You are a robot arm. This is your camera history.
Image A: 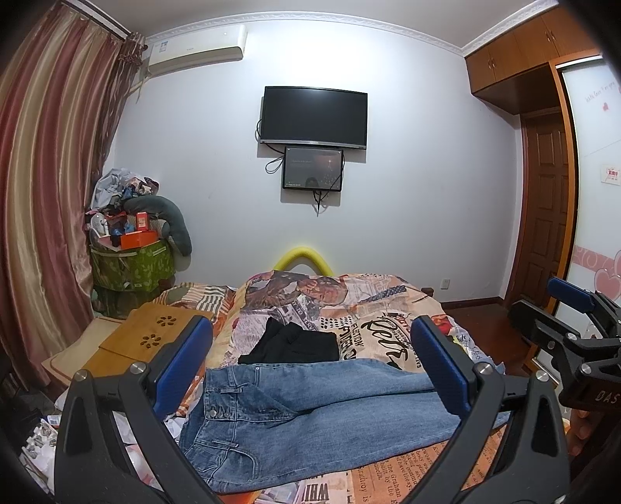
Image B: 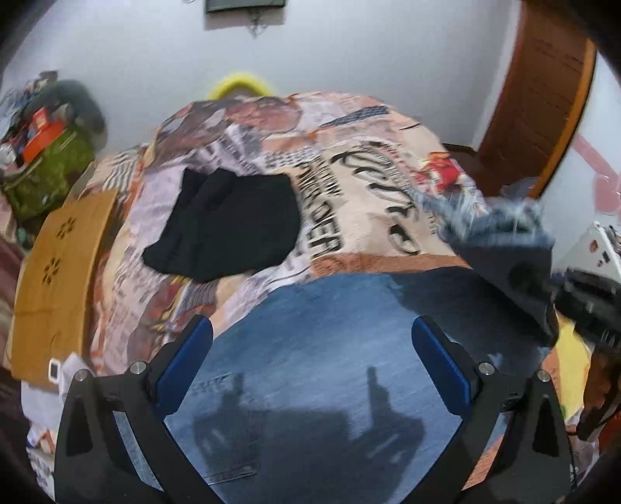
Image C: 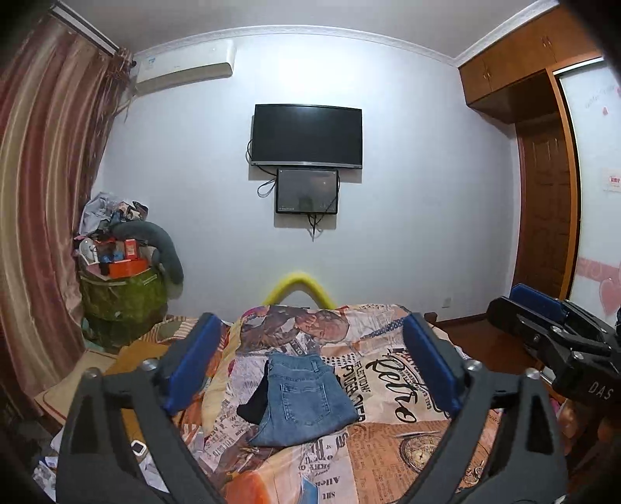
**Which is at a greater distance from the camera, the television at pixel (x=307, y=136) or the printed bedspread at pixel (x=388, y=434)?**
The television.

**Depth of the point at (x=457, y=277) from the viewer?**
5.9 feet.

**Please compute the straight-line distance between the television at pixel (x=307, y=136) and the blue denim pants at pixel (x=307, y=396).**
4.7 feet.

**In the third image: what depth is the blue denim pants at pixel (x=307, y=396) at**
1.7 feet.

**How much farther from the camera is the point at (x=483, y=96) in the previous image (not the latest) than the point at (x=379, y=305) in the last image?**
1.5 feet.

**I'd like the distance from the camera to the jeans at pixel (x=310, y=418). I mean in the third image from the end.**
1.2 feet.

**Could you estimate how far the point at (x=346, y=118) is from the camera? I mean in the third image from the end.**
4.8 feet.

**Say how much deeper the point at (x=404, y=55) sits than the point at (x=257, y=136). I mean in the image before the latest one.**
1.8 feet.

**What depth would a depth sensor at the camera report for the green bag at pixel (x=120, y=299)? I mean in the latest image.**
3.6 feet.

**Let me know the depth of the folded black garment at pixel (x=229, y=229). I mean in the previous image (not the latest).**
1.3 feet.

